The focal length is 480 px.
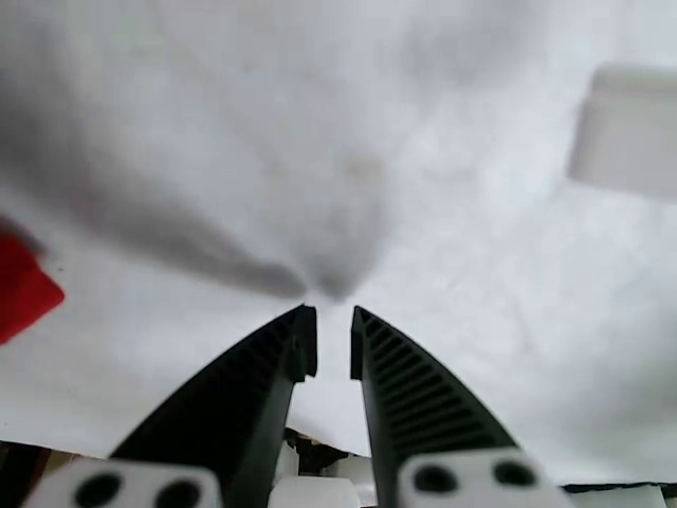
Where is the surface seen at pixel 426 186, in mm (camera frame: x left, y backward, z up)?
(-17, -92, 13)

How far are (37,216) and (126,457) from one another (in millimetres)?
54

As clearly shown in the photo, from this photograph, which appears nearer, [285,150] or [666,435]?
[285,150]

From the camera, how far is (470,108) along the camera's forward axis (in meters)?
0.077

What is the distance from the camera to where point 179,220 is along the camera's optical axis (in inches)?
3.96

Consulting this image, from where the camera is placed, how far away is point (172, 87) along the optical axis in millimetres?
75

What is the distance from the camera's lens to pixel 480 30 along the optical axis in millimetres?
67

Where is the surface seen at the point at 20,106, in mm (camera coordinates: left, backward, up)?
(52, -78, 24)

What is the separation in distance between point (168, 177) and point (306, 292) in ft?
0.153

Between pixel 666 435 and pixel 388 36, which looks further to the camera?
pixel 666 435

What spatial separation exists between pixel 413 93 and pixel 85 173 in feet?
0.202

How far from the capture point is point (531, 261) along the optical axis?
0.111 m

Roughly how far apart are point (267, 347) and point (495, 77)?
2.92 inches

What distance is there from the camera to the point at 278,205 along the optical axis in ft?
0.316

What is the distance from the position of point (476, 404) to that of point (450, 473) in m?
0.020

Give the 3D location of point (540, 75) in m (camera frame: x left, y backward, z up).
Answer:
(-0.031, -0.073, 0.027)

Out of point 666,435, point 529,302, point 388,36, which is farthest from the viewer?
point 666,435

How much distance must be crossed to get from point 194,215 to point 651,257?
10.1cm

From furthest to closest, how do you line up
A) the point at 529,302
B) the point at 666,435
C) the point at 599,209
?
the point at 666,435 → the point at 529,302 → the point at 599,209

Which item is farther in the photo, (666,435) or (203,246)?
(666,435)

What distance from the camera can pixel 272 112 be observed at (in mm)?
79

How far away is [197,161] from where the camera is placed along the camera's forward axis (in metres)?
0.087

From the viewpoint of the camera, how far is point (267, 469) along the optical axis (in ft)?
0.314
